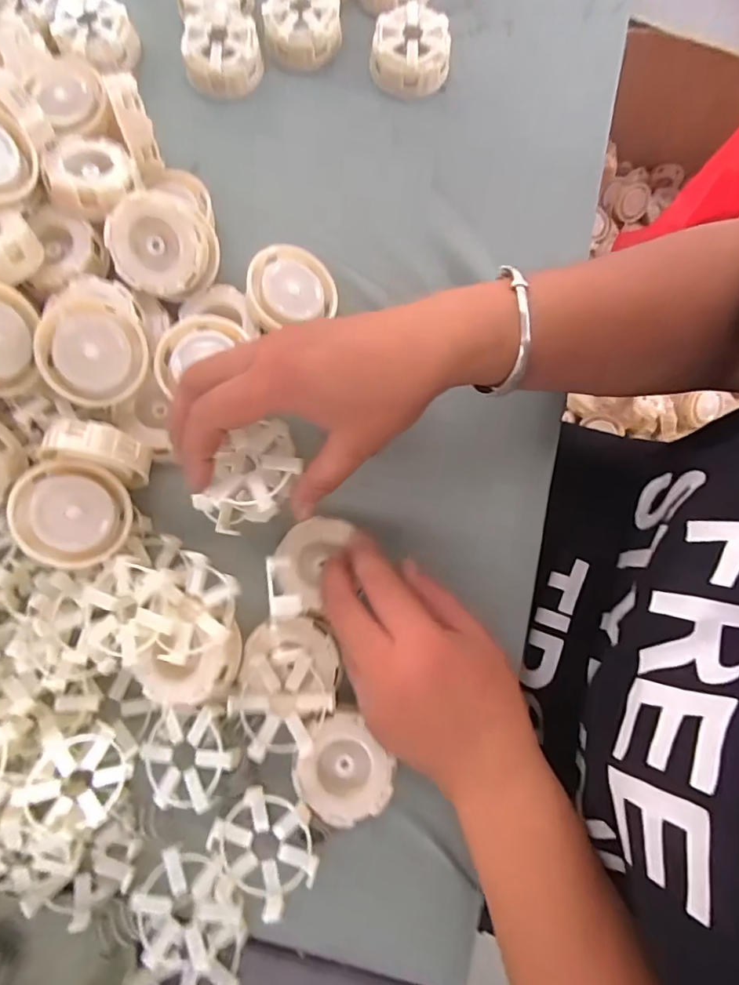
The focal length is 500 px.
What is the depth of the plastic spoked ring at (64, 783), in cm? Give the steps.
Opposite edges: (13, 789), (126, 789)
Real span: about 6.3 cm
Span in the image = 126 - 13 = 113 px
Depth = focal length * real span / span in the image = 500 * 6.3 / 113 = 27.9 cm
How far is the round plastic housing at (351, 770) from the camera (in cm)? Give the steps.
Opposite edges: (344, 711), (344, 829)
Real span: about 7.0 cm
Span in the image = 829 - 711 = 118 px
Depth = focal length * real span / span in the image = 500 * 7.0 / 118 = 29.7 cm
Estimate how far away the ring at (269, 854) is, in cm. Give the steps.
Opposite edges: (232, 806), (310, 886)
Real span: about 6.3 cm
Span in the image = sqrt((310 - 232)^2 + (886 - 806)^2) = 112 px
Depth = focal length * real span / span in the image = 500 * 6.3 / 112 = 28.1 cm
